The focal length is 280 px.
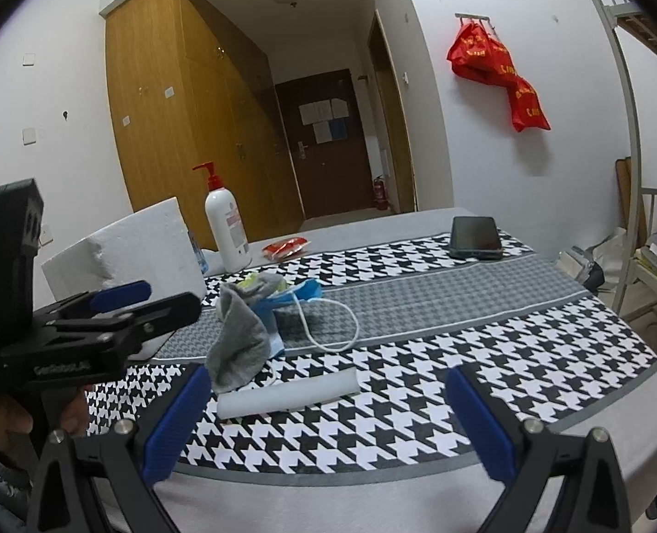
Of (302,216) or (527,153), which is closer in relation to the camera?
(527,153)

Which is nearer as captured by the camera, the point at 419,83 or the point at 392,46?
the point at 419,83

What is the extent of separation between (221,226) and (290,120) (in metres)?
3.684

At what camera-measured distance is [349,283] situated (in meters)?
0.354

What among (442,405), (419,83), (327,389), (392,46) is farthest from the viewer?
(392,46)

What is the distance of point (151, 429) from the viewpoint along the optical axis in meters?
0.062

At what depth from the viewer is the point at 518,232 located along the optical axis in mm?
1301

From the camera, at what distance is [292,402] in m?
0.184

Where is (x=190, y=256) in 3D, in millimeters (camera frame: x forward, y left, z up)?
(385, 205, 17)

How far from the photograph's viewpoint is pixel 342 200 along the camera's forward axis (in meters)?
3.963

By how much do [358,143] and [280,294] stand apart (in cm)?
381.0

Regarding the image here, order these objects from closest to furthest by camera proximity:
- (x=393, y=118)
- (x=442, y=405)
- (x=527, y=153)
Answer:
(x=442, y=405), (x=527, y=153), (x=393, y=118)

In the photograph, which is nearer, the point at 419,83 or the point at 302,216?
the point at 419,83

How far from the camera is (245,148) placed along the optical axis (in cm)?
211.3

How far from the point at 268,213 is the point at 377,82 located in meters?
1.727

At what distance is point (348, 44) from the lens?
3.006m

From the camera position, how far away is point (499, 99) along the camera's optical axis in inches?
40.70

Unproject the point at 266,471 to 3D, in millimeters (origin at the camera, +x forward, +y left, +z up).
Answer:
(139, 39, -127)

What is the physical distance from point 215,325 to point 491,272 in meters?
0.344

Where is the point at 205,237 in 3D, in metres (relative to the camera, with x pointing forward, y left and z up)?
(1.559, 0.730, 0.177)

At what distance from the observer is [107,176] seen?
49.24 inches

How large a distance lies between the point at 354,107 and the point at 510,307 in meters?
3.885

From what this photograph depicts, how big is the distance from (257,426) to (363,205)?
3.965 m
